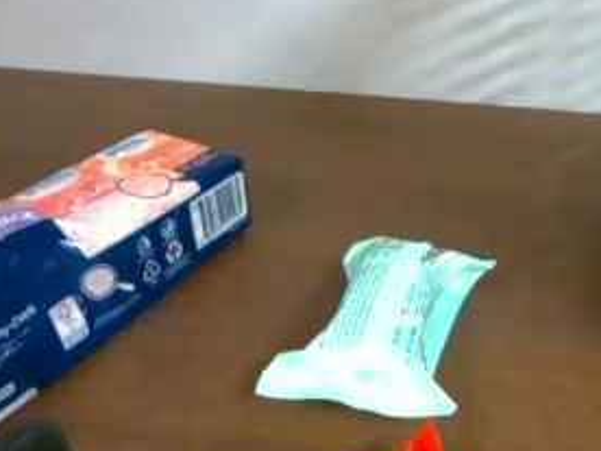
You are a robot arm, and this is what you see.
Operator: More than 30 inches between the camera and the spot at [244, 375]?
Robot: No.
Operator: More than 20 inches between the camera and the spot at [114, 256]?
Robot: No.
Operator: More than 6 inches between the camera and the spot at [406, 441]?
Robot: Yes.
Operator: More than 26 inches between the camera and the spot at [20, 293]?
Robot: No.
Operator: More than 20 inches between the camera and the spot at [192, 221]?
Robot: No.
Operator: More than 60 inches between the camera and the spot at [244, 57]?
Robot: No.
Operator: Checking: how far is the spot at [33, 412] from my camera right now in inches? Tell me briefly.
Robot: The depth of the spot at [33, 412] is 13.3 inches.
